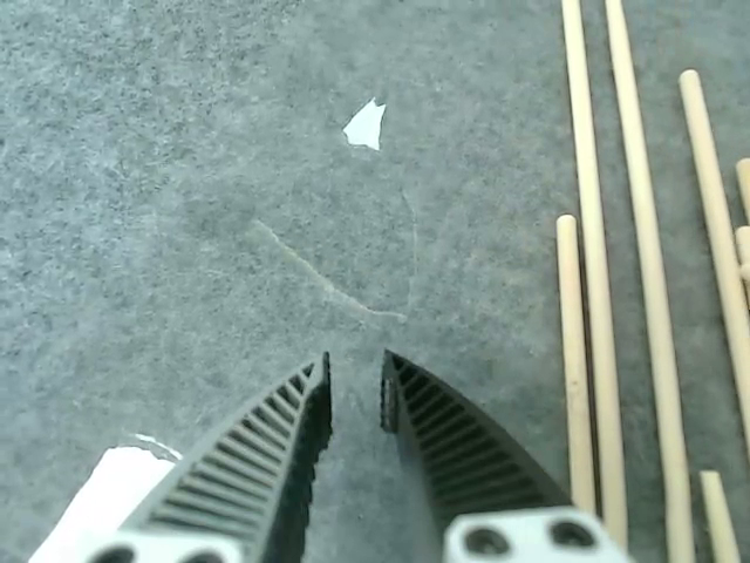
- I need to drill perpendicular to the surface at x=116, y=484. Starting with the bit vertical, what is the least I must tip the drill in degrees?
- about 1 degree
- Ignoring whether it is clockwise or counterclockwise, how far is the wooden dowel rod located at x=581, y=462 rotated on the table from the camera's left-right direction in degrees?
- about 87 degrees
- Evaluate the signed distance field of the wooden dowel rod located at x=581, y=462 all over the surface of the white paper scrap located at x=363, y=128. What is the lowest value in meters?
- about 0.062 metres
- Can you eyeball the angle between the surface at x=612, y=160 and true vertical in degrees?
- about 90 degrees
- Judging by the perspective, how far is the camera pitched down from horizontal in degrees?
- about 74 degrees
